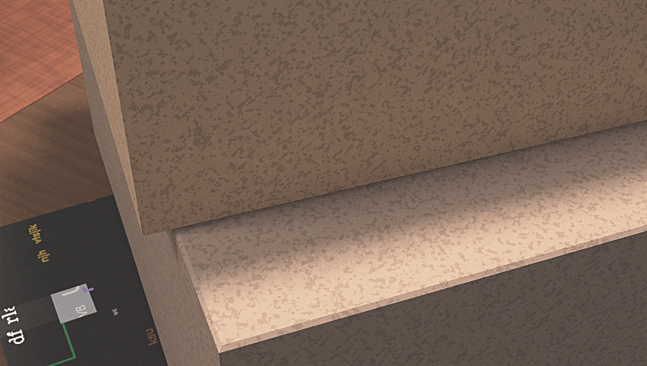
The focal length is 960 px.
Question: distance from camera to pixel (x=161, y=165)? I need it in cm.
Answer: 17.1 cm.

Question: I'd like to know the distance between pixel (x=191, y=252) and pixel (x=161, y=165). I need it in cm.
Answer: 1.8 cm.

Question: Between pixel (x=532, y=308) and pixel (x=318, y=332), what's the distance? I need it in cm.
Answer: 4.6 cm.

Question: Which of pixel (x=318, y=332) and pixel (x=620, y=316) is at the front, depth-wise?
Answer: Pixel (x=318, y=332).

Question: In terms of depth, which comes first from the camera: pixel (x=191, y=252) or pixel (x=157, y=245)?
Answer: Pixel (x=191, y=252).

Question: Find the depth of pixel (x=532, y=308). I need it in cm.
Answer: 18.6 cm.

